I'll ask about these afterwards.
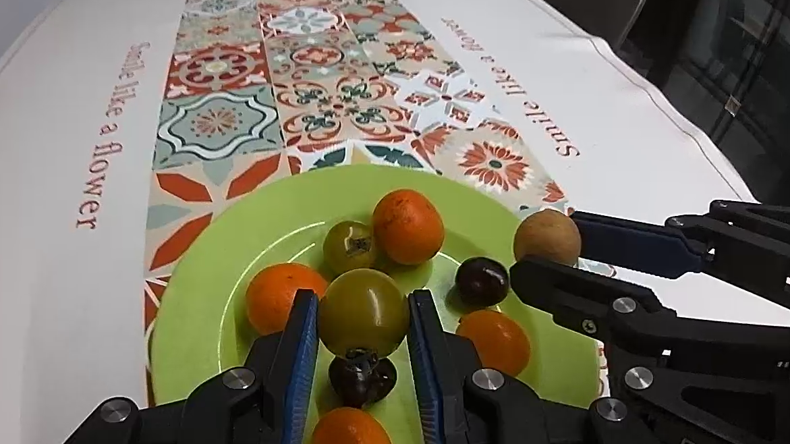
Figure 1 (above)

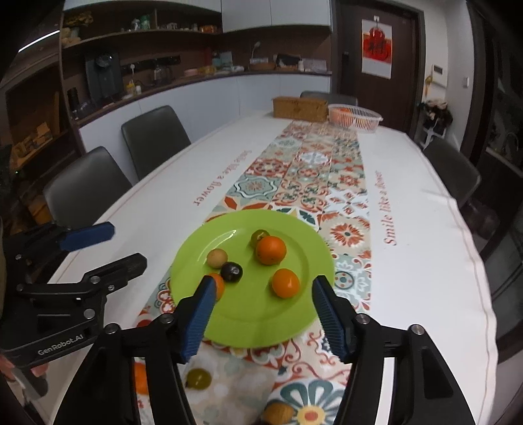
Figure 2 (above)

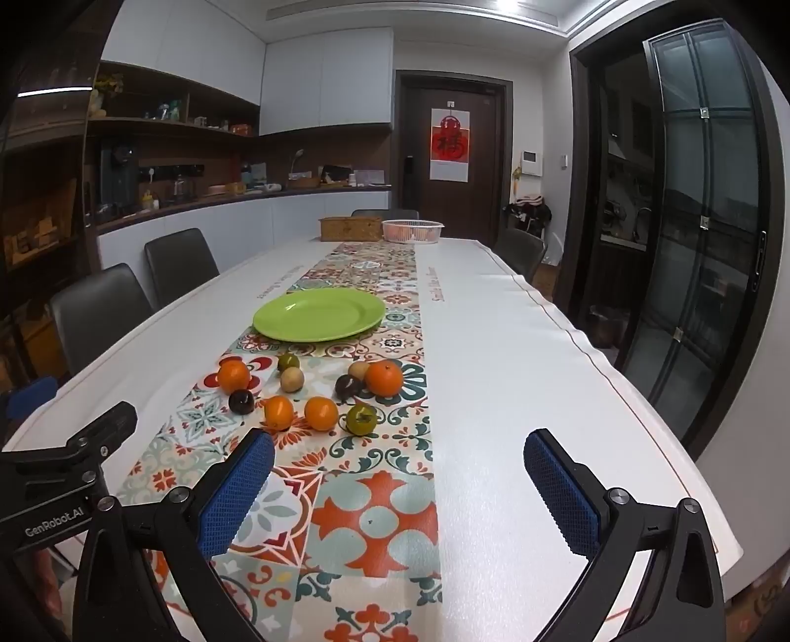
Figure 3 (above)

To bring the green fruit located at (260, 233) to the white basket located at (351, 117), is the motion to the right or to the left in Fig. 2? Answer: right
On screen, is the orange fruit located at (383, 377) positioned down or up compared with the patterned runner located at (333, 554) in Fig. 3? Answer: up
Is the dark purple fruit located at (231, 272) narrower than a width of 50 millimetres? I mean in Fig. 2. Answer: yes
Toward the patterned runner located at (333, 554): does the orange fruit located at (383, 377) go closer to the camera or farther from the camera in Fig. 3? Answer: closer
